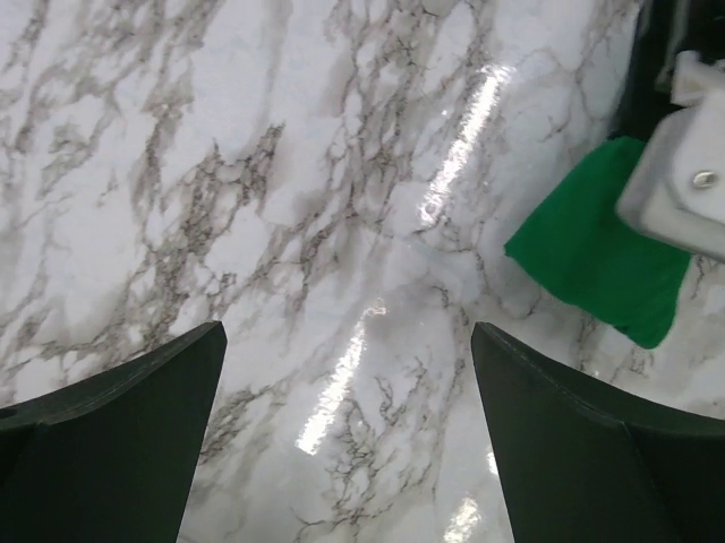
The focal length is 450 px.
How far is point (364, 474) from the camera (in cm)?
31.6
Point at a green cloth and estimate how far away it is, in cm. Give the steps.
Location: (623, 276)
Opposite edges: (560, 184), (678, 292)
Size in the image = sqrt((678 - 560)^2 + (292 - 184)^2) = 160 px
True size: about 8.6 cm
Depth = focal length * true size / size in the image = 450 * 8.6 / 160 = 24.2 cm
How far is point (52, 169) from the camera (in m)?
0.371
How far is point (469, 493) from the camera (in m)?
0.305
